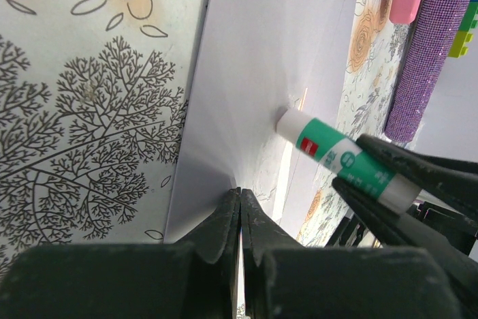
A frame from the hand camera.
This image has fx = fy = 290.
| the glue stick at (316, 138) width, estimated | 1.6 centimeters |
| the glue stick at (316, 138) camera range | 14.3 centimeters |
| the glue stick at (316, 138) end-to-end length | 7.3 centimeters |
